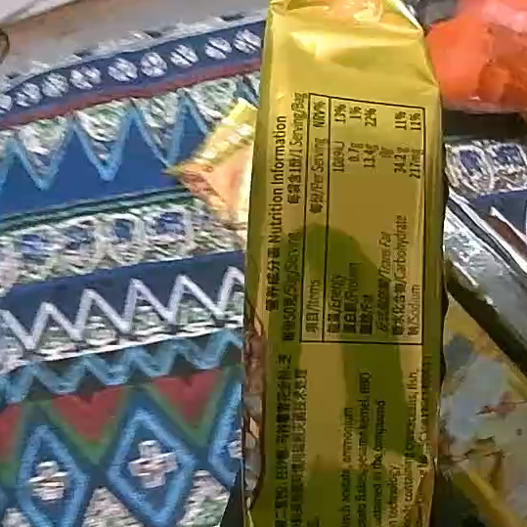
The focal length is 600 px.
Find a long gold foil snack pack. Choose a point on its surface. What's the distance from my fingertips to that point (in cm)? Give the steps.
Where the fingertips would meet: pixel (333, 488), depth ≈ 13.1 cm
Long gold foil snack pack: pixel (346, 168), depth ≈ 8.7 cm
Forward = object depth − fingertip depth = 8.7 − 13.1 = -4.4 cm
Right of the fingertips ≈ 0.2 cm
Down from the fingertips ≈ -5.9 cm
Total distance = √(forward² + right² + down²) = √((-4.4)² + 0.2² + (-5.9)²) = 7.4 cm
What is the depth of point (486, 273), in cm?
20.4
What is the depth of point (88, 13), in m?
0.728
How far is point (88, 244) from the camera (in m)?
0.211
